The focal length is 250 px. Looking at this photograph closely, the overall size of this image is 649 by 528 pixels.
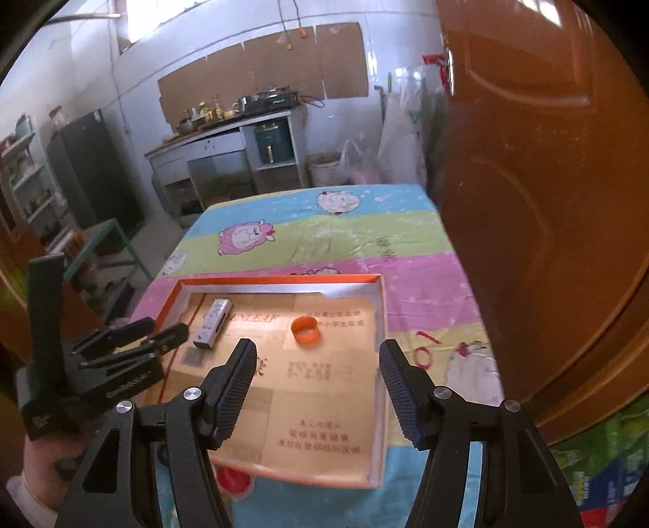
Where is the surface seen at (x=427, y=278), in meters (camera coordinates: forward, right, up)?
(0.322, 0.147, -0.001)

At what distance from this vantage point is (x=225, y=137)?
1.368 meters

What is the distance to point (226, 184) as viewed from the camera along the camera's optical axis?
1.849 metres

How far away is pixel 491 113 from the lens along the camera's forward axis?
1.429 feet

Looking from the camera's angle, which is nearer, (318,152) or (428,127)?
(428,127)

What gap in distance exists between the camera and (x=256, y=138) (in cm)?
148.7

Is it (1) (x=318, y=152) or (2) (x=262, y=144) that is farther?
(1) (x=318, y=152)

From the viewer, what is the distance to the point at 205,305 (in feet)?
1.127

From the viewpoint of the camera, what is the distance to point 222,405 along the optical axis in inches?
2.83

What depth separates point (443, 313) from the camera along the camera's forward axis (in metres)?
0.279

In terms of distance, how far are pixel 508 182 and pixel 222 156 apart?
194.5 centimetres

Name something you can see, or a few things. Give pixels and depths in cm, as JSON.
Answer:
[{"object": "tray", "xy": [381, 325], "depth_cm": 26.3}, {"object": "cap", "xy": [306, 330], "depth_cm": 28.1}, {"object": "box", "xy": [211, 323], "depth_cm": 29.6}]

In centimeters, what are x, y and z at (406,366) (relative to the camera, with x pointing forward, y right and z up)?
(9.1, 3.4, -3.5)

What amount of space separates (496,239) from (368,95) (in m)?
1.595

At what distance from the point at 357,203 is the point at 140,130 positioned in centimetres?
263.0

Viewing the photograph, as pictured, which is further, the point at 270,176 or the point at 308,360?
the point at 270,176

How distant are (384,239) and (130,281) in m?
1.931

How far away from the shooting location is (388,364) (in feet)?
0.334
